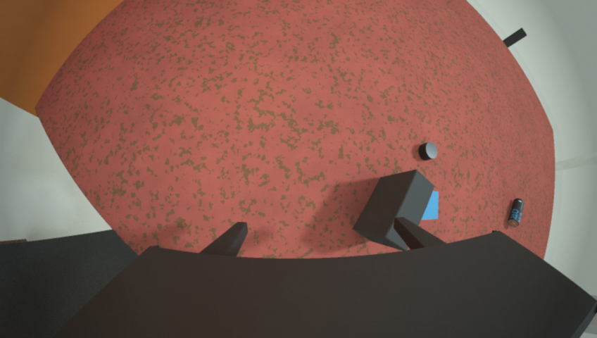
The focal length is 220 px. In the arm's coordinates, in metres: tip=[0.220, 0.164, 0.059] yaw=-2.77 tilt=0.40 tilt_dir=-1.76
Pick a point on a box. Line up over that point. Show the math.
Box: at (393, 203)
Where the gripper would land: (299, 218)
Offset right in the picture ≈ 0.067 m
Offset up in the picture ≈ 0.010 m
Picture right, in the arm's axes = (cos(yaw), sin(yaw)) = (cos(-2.77), sin(-2.77)) = (-0.932, -0.363)
Picture up, in the arm's axes = (-sin(yaw), cos(yaw)) = (0.363, -0.932)
Move = offset right × picture right + offset up × picture up = 0.067 × (-0.932, -0.363) + 0.010 × (0.363, -0.932) = (-0.059, -0.034) m
New position = tip + move = (0.220, 0.164) + (-0.059, -0.034) = (0.161, 0.130) m
Distance to move = √((-0.059)² + (-0.034)²) = 0.068 m
Lined up before the move (within 0.02 m)? 0.068 ≥ 0.02, so no
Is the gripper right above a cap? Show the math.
Cap: at (427, 151)
Where the gripper would land: (299, 218)
Offset right in the picture ≈ 0.148 m
Offset up in the picture ≈ 0.066 m
Picture right, in the arm's axes = (cos(yaw), sin(yaw)) = (cos(-2.77), sin(-2.77)) = (-0.932, -0.363)
Picture up, in the arm's axes = (-sin(yaw), cos(yaw)) = (0.363, -0.932)
Move = offset right × picture right + offset up × picture up = 0.148 × (-0.932, -0.363) + 0.066 × (0.363, -0.932) = (-0.114, -0.115) m
New position = tip + move = (0.220, 0.164) + (-0.114, -0.115) = (0.106, 0.049) m
Distance to move = √((-0.114)² + (-0.115)²) = 0.162 m
Lined up (within 0.02 m)? 0.162 ≥ 0.02, so no
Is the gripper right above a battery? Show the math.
Battery: at (515, 213)
Where the gripper would land: (299, 218)
Offset right in the picture ≈ 0.396 m
Offset up in the picture ≈ -0.034 m (measured parallel to the ground, though from here the point appears above the landing spot)
Picture right, in the arm's axes = (cos(yaw), sin(yaw)) = (cos(-2.77), sin(-2.77)) = (-0.932, -0.363)
Picture up, in the arm's axes = (-sin(yaw), cos(yaw)) = (0.363, -0.932)
Move = offset right × picture right + offset up × picture up = 0.396 × (-0.932, -0.363) + (-0.034) × (0.363, -0.932) = (-0.381, -0.112) m
New position = tip + move = (0.220, 0.164) + (-0.381, -0.112) = (-0.161, 0.052) m
Distance to move = √((-0.381)² + (-0.112)²) = 0.397 m
Lined up (within 0.02 m)? 0.397 ≥ 0.02, so no
